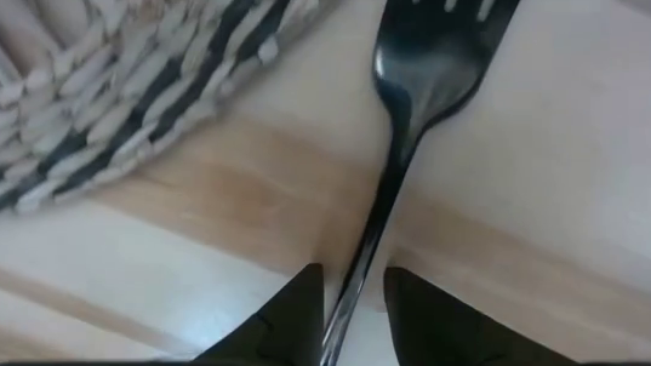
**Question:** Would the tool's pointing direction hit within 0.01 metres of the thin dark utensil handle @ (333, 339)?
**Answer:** nope

